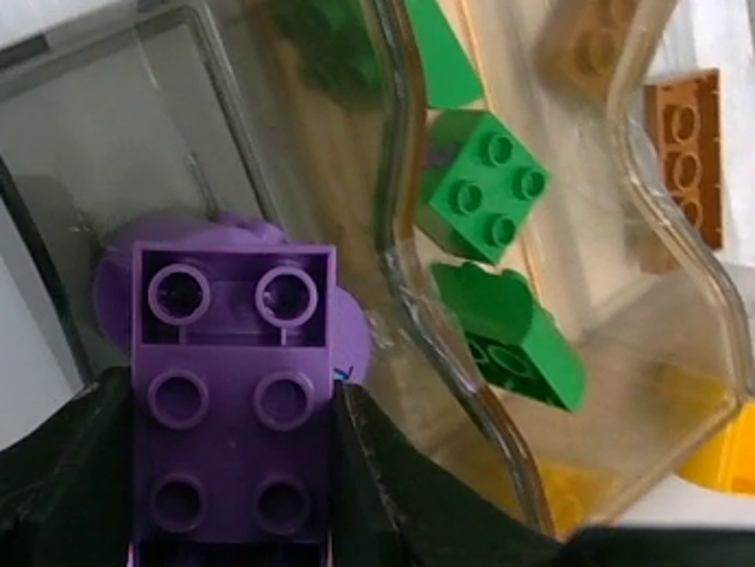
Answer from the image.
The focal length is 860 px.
To center on the brown lego @ (588, 29), the arm must translate right.
The Euclidean distance from the gripper fingertips to the green lego @ (520, 352) is 9.9 cm.
Along where the gripper points, the separation between its tips and the brown lego @ (588, 29) is 13.7 cm.
